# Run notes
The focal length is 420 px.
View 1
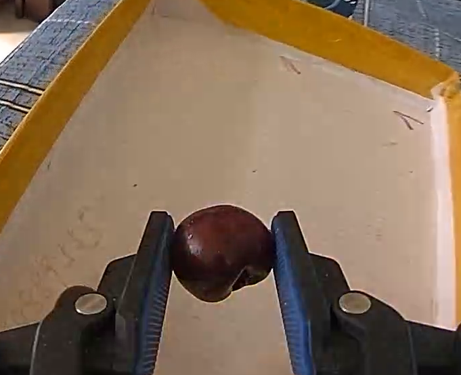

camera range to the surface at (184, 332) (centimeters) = 17.6
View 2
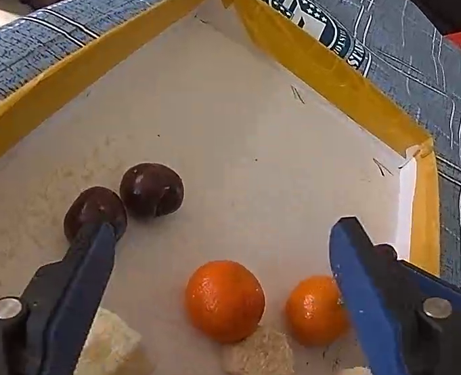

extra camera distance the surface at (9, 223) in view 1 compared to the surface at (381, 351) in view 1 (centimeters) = 10.4
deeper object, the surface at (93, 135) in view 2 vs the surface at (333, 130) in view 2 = surface at (333, 130) in view 2
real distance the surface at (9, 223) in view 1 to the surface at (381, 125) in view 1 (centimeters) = 23.0
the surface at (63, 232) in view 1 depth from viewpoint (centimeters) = 18.3
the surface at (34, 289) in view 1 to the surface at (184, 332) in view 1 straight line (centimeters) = 6.8
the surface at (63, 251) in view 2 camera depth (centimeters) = 16.6
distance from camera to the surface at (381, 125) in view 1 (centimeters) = 26.6
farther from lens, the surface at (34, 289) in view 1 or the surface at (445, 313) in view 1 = surface at (445, 313) in view 1
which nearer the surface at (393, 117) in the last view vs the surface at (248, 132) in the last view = surface at (248, 132) in the last view
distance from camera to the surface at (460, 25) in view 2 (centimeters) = 131.4
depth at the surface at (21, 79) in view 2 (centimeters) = 19.3
